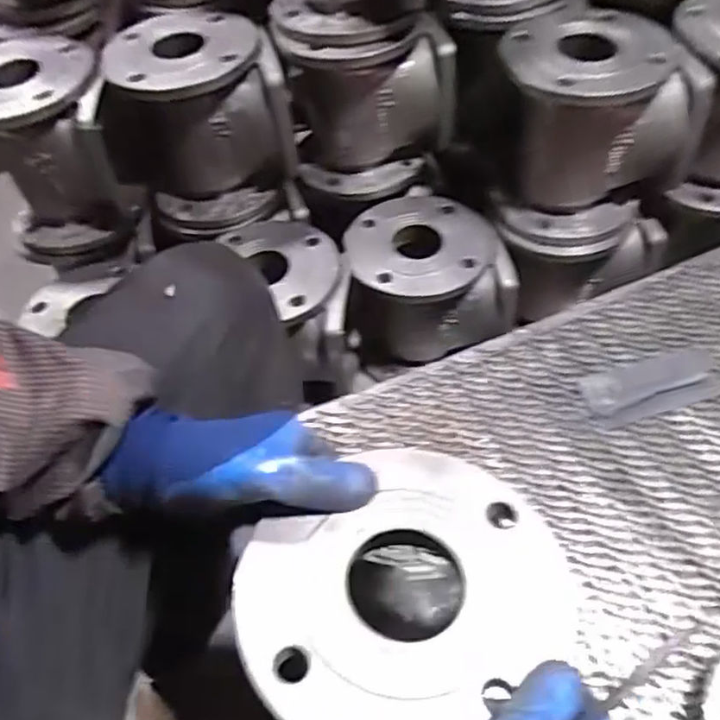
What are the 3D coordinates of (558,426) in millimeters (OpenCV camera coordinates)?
(192, 65, 659)

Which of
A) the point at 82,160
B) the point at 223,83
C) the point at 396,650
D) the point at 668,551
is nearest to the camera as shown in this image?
the point at 396,650

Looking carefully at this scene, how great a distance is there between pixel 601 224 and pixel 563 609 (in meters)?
0.555

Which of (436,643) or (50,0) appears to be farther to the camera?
(50,0)

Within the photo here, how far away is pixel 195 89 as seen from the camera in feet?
2.263

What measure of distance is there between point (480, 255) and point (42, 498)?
56.1cm

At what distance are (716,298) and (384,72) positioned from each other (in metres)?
0.435

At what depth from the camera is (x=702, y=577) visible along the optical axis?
22.17 inches

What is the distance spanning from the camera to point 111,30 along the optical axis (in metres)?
0.771

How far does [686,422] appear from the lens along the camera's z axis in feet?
2.125

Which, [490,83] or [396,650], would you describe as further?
[490,83]

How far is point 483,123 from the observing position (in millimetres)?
780

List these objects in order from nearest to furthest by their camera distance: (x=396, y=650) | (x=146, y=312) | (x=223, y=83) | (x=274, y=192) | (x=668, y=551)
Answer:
(x=396, y=650) < (x=146, y=312) < (x=668, y=551) < (x=223, y=83) < (x=274, y=192)

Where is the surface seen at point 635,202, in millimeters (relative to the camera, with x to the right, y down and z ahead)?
(331, -189, 813)

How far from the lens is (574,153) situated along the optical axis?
732 mm

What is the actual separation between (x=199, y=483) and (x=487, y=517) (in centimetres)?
16.7

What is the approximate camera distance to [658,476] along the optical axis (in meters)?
0.618

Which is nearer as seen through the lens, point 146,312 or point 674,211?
point 146,312

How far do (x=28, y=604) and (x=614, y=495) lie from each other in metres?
0.471

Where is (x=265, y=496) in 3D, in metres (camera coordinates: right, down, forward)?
(-0.052, 0.076, 0.378)

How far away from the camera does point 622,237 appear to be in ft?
2.651

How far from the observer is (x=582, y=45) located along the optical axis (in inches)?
27.48

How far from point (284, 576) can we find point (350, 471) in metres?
0.068
